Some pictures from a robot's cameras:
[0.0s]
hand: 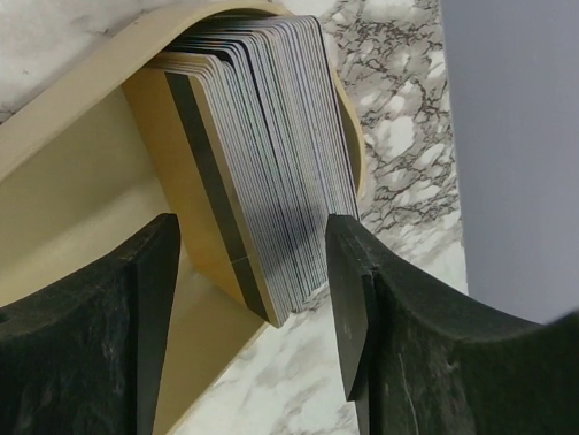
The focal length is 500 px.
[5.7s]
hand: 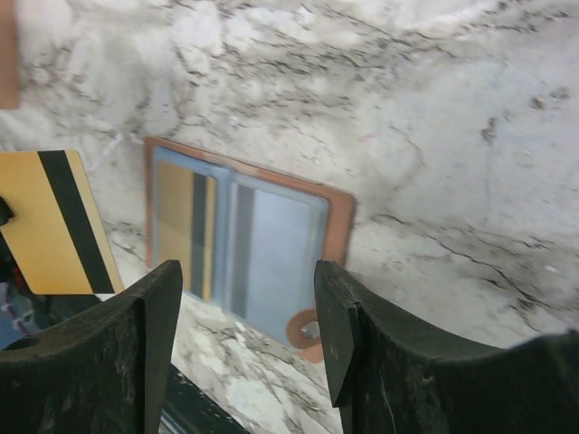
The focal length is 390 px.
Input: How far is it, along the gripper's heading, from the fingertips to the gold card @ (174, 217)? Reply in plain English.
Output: 100 mm in the pointing direction.
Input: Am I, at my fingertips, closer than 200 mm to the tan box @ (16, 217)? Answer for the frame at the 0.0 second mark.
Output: Yes.
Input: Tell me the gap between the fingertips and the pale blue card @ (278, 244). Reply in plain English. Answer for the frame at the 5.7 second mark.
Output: Estimated at 80 mm.
